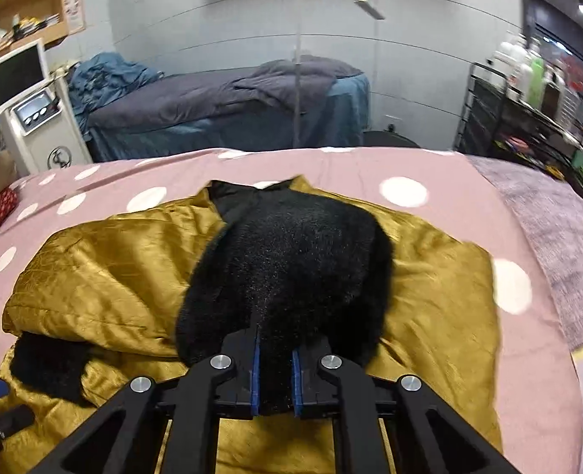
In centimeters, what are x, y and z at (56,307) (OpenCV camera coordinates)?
(-19.3, 5.7, 14.4)

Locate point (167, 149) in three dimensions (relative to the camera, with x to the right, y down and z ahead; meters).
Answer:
(-0.537, -0.391, 1.008)

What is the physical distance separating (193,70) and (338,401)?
1963mm

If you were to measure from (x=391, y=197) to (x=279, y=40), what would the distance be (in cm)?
132.1

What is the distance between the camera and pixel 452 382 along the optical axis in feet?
0.377

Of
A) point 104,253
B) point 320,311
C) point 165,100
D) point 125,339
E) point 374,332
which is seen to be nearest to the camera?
point 320,311

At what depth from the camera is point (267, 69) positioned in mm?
749

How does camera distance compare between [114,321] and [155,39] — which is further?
[155,39]

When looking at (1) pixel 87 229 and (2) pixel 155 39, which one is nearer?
(1) pixel 87 229

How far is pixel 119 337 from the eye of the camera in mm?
144

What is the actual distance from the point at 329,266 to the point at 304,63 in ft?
2.930

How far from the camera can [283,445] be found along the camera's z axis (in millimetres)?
112

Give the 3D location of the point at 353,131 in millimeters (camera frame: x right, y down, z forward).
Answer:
(218, -364, 835)

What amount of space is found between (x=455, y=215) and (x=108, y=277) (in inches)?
14.88

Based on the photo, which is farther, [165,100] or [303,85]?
[165,100]

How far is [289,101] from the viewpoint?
0.682 m

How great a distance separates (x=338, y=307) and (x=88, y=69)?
6.132ft

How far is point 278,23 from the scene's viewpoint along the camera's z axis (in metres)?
1.065

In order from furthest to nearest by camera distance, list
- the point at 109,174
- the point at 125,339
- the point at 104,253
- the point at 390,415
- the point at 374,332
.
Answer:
the point at 109,174, the point at 104,253, the point at 125,339, the point at 374,332, the point at 390,415

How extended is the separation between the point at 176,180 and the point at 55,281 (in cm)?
27.5

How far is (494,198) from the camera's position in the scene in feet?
0.949

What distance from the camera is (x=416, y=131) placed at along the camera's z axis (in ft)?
3.808

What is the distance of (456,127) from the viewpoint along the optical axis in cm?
103.1
